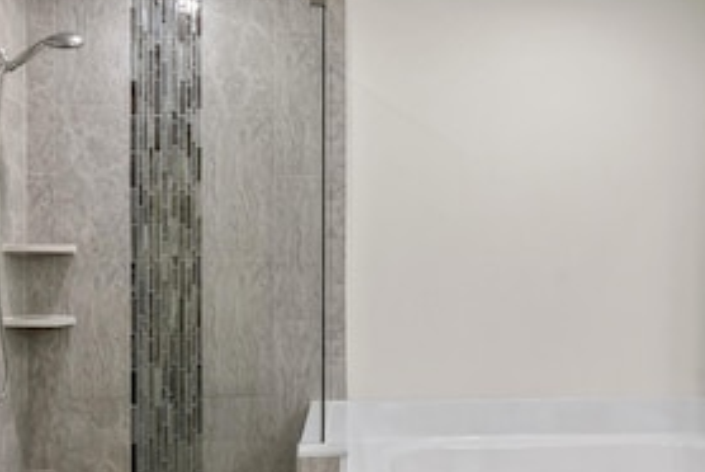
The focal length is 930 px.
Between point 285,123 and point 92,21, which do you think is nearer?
point 285,123

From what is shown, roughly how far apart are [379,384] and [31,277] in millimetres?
1439

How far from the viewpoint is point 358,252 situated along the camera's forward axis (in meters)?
3.69

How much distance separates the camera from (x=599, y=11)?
377 centimetres

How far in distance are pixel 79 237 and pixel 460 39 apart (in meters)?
1.70

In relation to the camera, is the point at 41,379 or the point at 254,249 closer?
the point at 254,249

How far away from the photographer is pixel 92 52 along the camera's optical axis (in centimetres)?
375

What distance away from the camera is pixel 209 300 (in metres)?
2.88

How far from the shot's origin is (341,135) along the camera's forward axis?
371cm

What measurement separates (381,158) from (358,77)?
1.09 ft

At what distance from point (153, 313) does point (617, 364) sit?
1892mm

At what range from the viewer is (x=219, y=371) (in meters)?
2.88

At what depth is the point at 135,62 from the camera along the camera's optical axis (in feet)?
10.4

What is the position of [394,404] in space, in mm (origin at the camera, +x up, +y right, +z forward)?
(-669, 166, 3653)

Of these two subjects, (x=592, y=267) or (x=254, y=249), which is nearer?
(x=254, y=249)

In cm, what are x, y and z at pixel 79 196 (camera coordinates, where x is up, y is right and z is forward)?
(15, -108, 374)

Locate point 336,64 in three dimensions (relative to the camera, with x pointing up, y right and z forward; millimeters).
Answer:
(666, -64, 3720)

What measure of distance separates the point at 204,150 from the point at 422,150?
1.08 metres

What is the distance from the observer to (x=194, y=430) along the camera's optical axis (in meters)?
2.87

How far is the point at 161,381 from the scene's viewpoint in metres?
2.88

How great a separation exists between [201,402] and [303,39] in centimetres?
119
